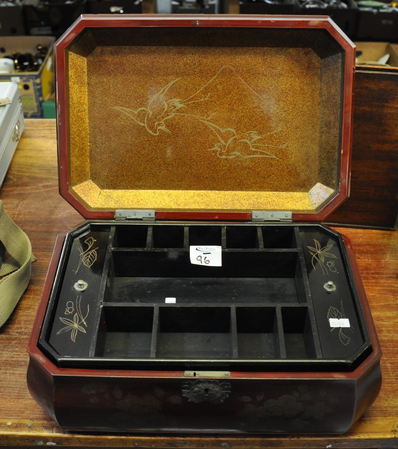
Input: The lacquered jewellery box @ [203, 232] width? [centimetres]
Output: 31 centimetres
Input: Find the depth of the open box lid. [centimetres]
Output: 90 centimetres
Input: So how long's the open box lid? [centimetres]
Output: 33 centimetres
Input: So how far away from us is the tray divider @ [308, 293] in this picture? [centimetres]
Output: 84 centimetres
